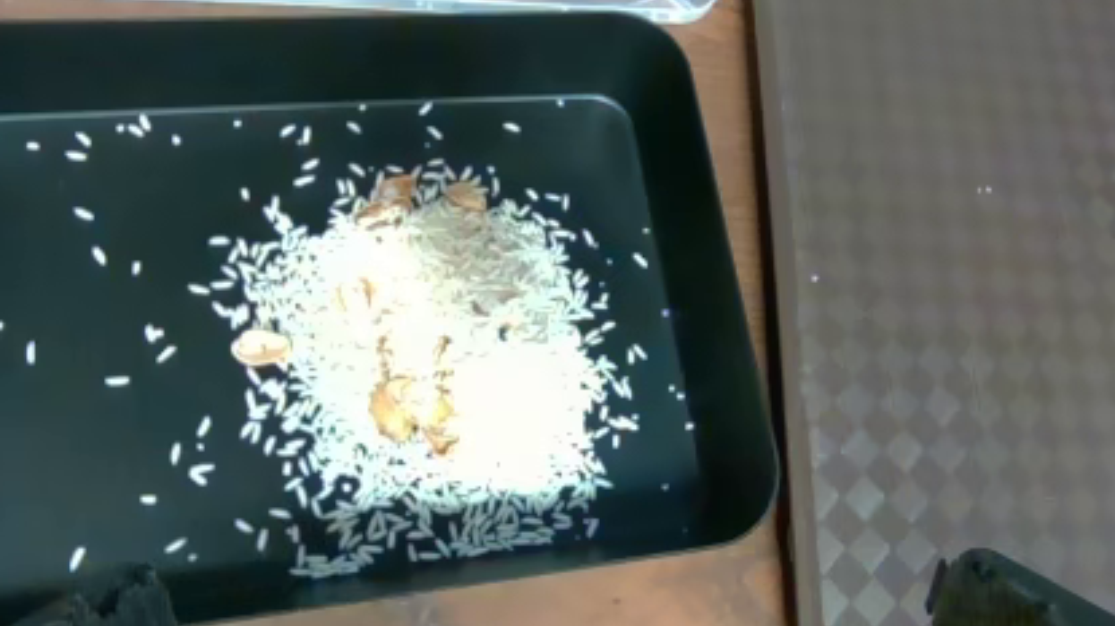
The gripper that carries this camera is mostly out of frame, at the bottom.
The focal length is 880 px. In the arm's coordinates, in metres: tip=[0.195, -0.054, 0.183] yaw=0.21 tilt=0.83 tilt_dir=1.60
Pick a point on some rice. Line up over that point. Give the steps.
Rice: at (433, 358)
Going straight down, the gripper lands at: (417, 610)
Offset right in the picture ≈ 0.001 m
Offset up in the picture ≈ 0.080 m
Picture right, in the arm's axes = (cos(yaw), sin(yaw)) = (cos(0.21), sin(0.21)) = (0.978, 0.208)
Picture up, in the arm's axes = (-sin(yaw), cos(yaw)) = (-0.208, 0.978)
Move = offset right * picture right + offset up * picture up = 0.001 * (0.978, 0.208) + 0.080 * (-0.208, 0.978) = (-0.016, 0.078) m
Goal = tip + move = (0.195, -0.054) + (-0.016, 0.078) = (0.179, 0.024) m
Distance to move = sqrt((-0.016)^2 + 0.078^2) = 0.080 m
Already lined up (within 0.02 m)? 0.080 >= 0.02, so no
